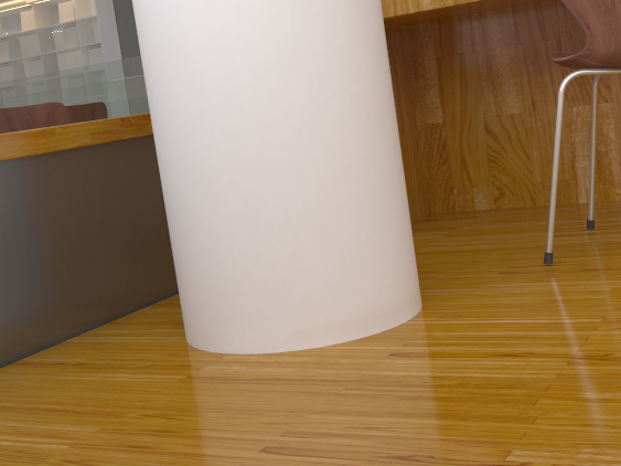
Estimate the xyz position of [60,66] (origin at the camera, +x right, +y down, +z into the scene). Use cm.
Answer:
(-451, -299, 1738)

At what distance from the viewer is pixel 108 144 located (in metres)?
2.04

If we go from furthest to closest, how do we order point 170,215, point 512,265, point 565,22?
point 565,22, point 512,265, point 170,215

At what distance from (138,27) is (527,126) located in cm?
139

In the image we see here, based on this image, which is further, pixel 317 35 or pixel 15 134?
pixel 15 134

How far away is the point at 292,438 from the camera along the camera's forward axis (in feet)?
3.85

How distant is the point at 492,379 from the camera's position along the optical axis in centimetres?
129

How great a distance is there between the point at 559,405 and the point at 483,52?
172 cm

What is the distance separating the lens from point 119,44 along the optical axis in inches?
490

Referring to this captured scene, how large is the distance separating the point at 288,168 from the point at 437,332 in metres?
0.35

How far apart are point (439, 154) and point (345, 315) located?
53.2 inches

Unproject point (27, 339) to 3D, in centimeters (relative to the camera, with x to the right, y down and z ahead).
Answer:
(-53, 20, 181)

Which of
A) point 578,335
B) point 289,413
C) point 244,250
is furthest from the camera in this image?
point 244,250

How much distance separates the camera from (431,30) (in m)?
2.78

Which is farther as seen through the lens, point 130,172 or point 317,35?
point 130,172

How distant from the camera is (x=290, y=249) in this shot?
1547 mm

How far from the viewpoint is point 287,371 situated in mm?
1460

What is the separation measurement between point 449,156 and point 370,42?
50.0 inches

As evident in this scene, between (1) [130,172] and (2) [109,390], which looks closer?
(2) [109,390]

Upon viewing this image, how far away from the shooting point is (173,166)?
1613 mm

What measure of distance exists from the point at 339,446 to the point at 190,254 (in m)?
0.59

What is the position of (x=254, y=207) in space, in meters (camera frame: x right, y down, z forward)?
(-0.09, -0.04, 1.54)

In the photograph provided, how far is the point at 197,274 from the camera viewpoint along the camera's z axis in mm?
1623
